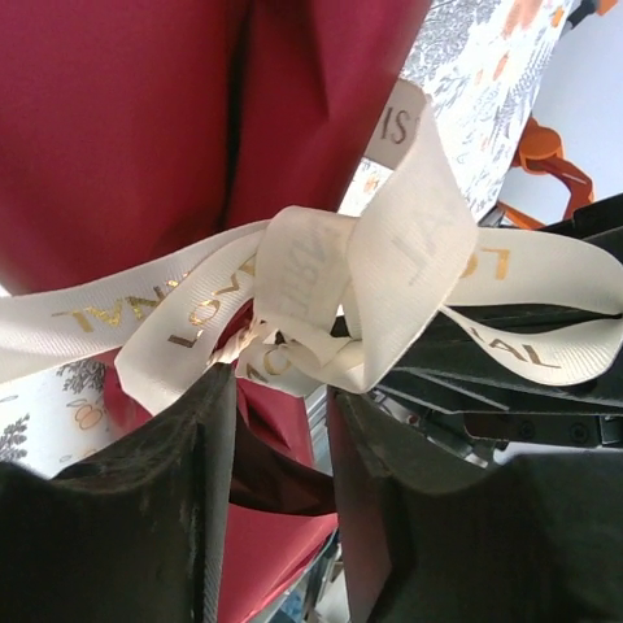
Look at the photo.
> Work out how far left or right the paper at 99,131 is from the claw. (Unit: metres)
Left by 0.039 m
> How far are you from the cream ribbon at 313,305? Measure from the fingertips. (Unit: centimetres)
Roughly 3.0 cm
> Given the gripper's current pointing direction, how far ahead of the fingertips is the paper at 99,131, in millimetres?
Roughly 16 mm
